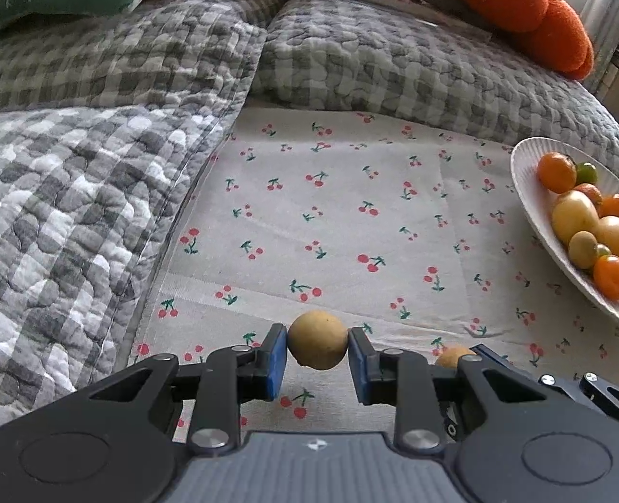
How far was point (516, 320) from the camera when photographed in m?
0.209

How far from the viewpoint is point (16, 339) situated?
11.3 centimetres

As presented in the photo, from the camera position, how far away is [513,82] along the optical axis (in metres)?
0.313

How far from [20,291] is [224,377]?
11.7 centimetres

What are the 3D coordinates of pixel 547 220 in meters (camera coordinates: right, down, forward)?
(0.195, -0.026, 0.247)

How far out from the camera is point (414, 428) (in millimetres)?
62

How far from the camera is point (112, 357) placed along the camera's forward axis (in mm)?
144

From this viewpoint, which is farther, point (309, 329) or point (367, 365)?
point (309, 329)

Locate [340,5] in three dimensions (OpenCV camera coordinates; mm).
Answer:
(35, -290, 348)

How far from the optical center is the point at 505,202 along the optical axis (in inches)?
10.95

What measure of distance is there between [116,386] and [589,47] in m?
0.666

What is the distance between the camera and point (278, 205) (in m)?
0.239

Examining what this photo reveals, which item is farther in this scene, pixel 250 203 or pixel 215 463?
pixel 250 203

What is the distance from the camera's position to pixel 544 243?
19.6 centimetres

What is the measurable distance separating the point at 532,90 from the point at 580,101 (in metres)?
0.104

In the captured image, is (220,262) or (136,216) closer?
(136,216)

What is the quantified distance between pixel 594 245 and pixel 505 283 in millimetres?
81
